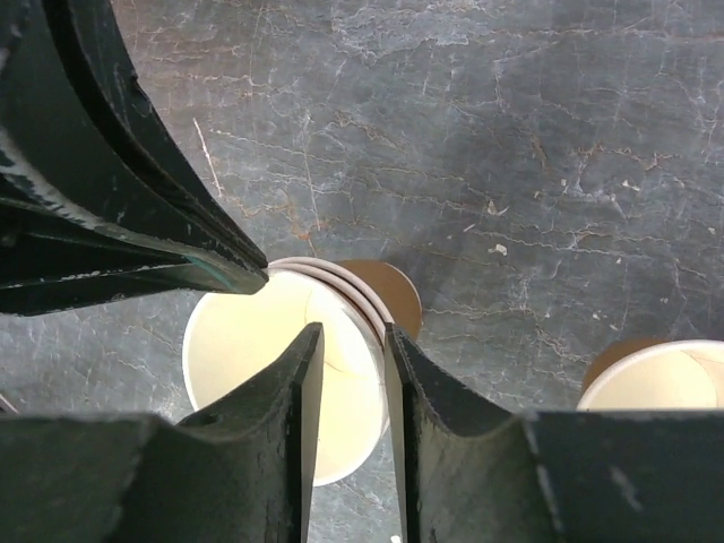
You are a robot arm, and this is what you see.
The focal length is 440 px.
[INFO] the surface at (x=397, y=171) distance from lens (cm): 29.0
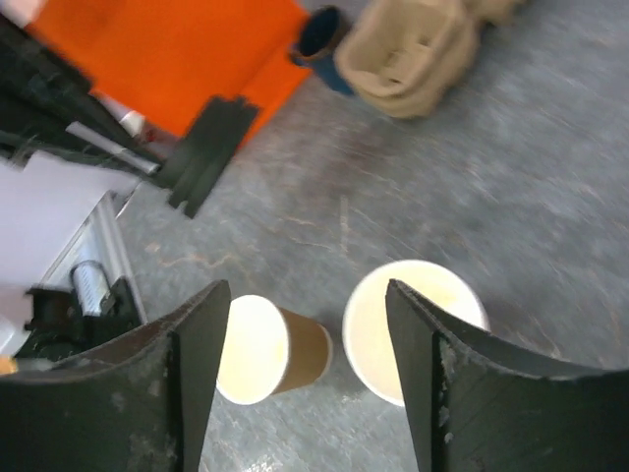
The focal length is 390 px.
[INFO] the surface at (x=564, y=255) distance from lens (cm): 28.9
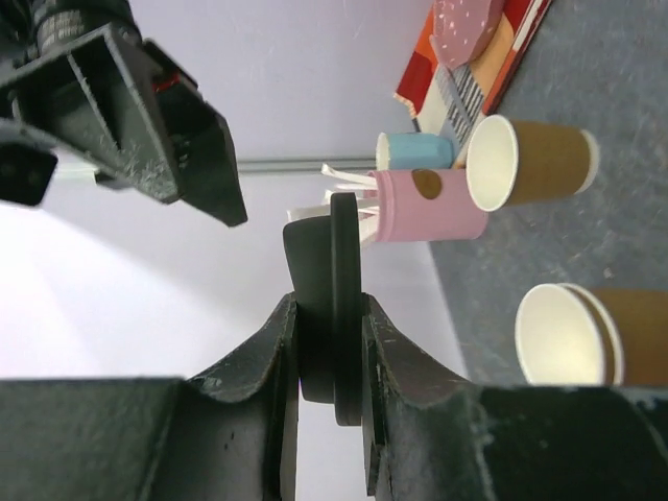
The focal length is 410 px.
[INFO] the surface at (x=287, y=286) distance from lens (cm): 77.5
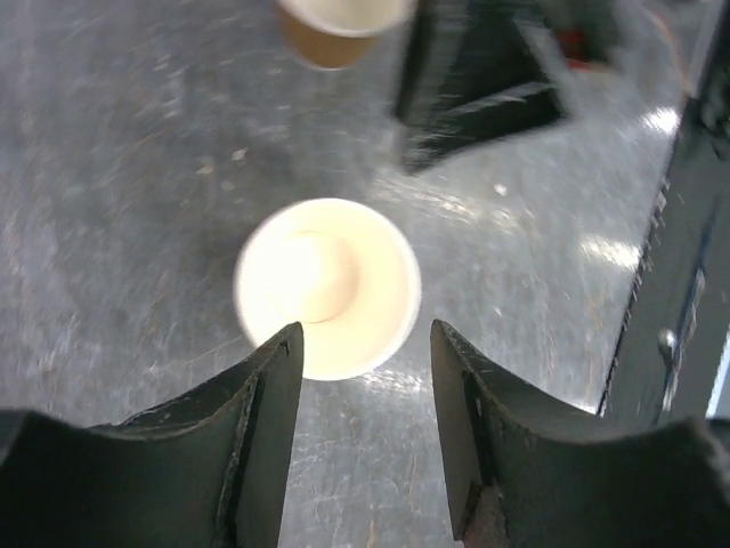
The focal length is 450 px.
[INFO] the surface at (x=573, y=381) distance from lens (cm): 39.1
